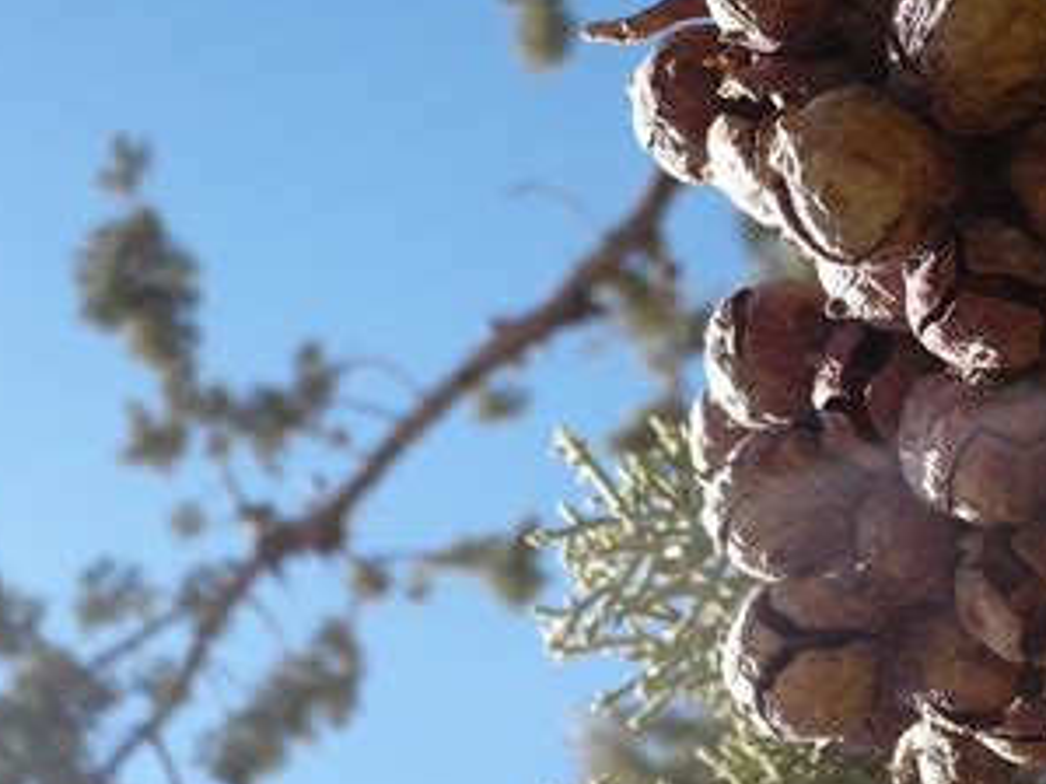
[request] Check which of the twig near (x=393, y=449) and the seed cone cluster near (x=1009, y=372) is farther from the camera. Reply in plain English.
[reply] That's the twig.
